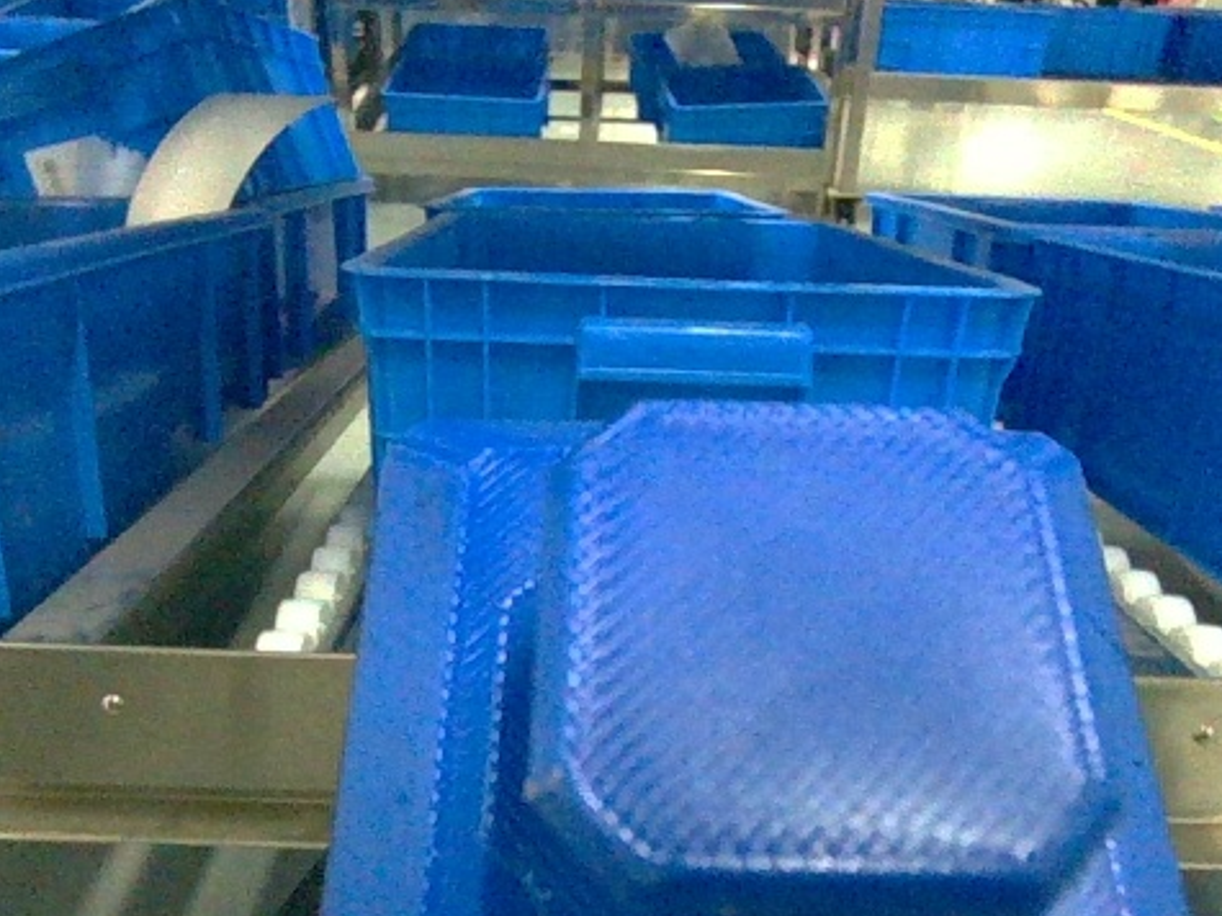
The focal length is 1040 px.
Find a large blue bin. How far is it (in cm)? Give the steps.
Pixel: (510, 315)
Edge pixels: (366, 337), (1033, 293)
Size in the image = √((1033 - 366)² + (337 - 293)²) = 668 px
Real size ≈ 30.0 cm
Depth = focal length · real size / size in the image = 1040 · 30.0 / 668 = 46.7 cm
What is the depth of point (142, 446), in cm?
61.5
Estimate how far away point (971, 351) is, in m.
0.474
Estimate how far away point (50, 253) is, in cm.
47.4
